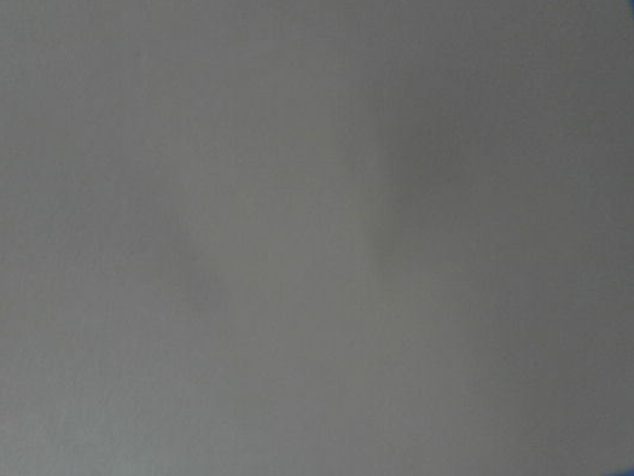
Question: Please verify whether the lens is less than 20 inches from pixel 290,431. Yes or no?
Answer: yes

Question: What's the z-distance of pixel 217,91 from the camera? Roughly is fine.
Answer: Roughly 9 inches from the viewpoint.

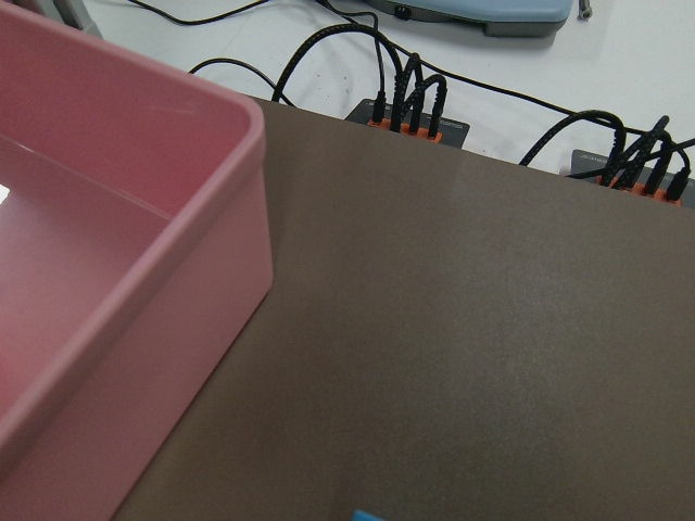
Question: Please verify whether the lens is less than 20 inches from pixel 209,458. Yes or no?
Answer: yes

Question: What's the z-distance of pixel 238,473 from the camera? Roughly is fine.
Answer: Roughly 8 inches from the viewpoint.

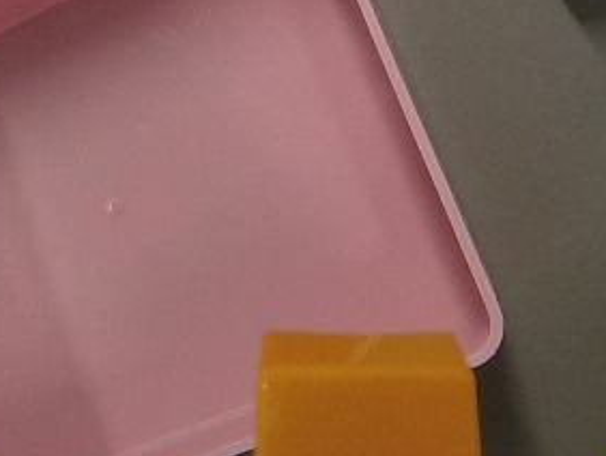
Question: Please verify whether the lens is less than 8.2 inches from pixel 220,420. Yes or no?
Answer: no

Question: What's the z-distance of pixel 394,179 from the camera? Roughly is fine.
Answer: Roughly 17 inches from the viewpoint.

